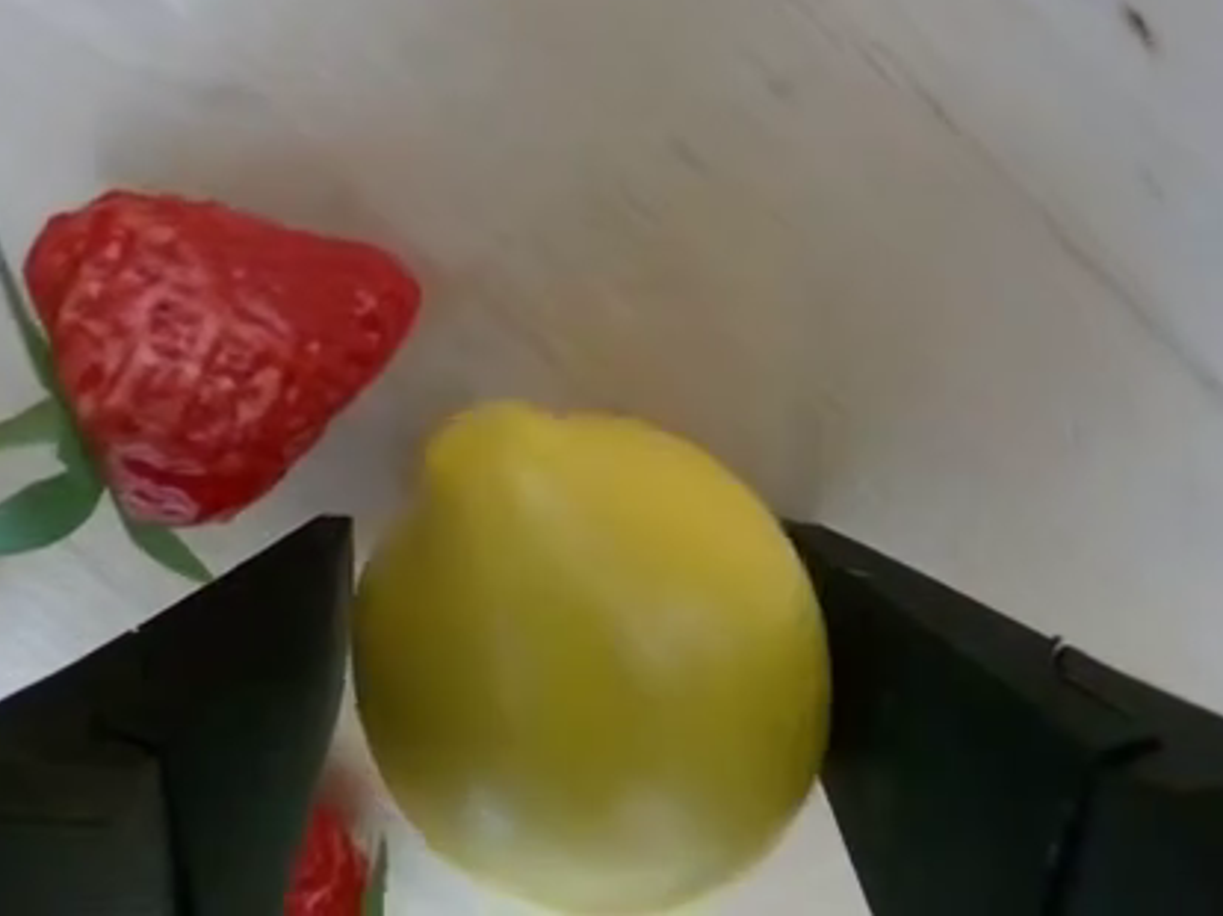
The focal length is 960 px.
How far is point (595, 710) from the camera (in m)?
0.077
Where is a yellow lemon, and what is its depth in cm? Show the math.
Position in the image: (595, 651)
Opposite edges: (352, 630), (829, 698)
Span in pixels = sqrt((829 - 352)^2 + (698 - 630)^2) = 482 px
Real span ≈ 4.2 cm
Distance = focal length * real span / span in pixels = 960 * 4.2 / 482 = 8.4 cm
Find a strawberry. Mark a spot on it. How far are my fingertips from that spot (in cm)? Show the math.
Where the fingertips would meet: pixel (570, 561), depth ≈ 11.0 cm
Strawberry: pixel (214, 347), depth ≈ 8.2 cm
Ahead = object depth - fingertip depth = 8.2 - 11.0 = -2.8 cm
Right of the fingertips ≈ -3.3 cm
Down from the fingertips ≈ -2.3 cm
Distance = sqrt(ahead^2 + right^2 + down^2) = sqrt((-2.8)^2 + (-3.3)^2 + (-2.3)^2) = 4.9 cm
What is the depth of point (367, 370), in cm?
9.0
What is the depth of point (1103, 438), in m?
0.098
